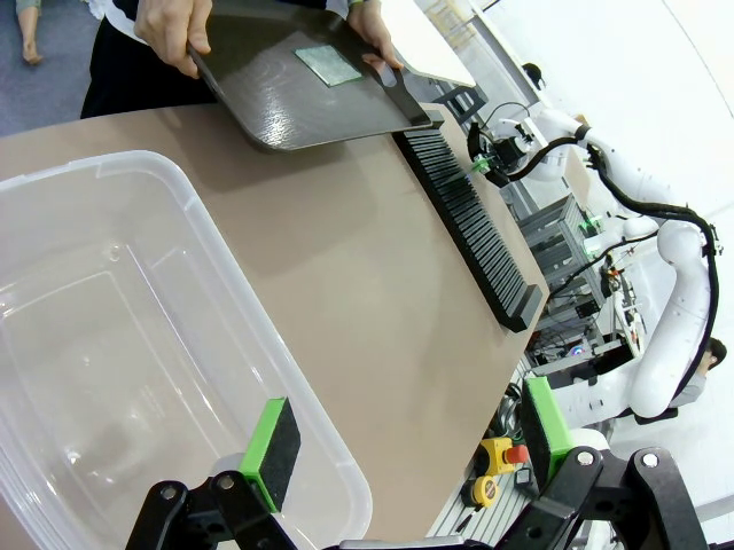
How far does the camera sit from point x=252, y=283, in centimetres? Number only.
41.5
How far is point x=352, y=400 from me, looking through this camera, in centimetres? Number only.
45.2
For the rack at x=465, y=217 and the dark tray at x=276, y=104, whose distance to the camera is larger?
rack
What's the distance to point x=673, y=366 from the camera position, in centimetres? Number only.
68.0
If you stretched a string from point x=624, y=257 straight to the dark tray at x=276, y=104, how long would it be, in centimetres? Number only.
280.0
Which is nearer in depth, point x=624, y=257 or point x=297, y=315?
point x=297, y=315
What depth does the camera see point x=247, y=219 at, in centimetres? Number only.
44.1
